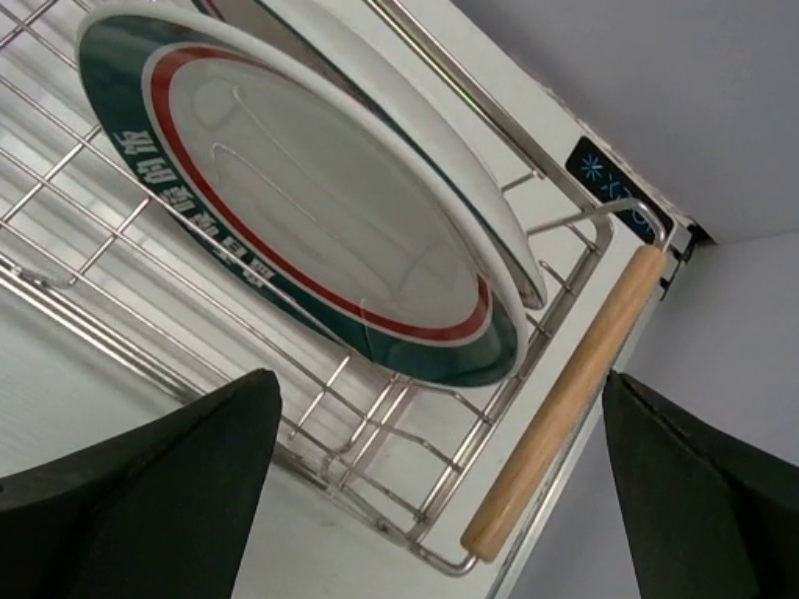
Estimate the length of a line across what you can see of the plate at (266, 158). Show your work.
Real size ≈ 18.1 cm
Opposite edges: (83, 22), (520, 362)
Size in pixels = √((520 - 83)² + (362 - 22)²) = 554 px
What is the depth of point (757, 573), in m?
0.073
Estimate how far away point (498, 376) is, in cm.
25.2
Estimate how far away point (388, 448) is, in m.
0.390
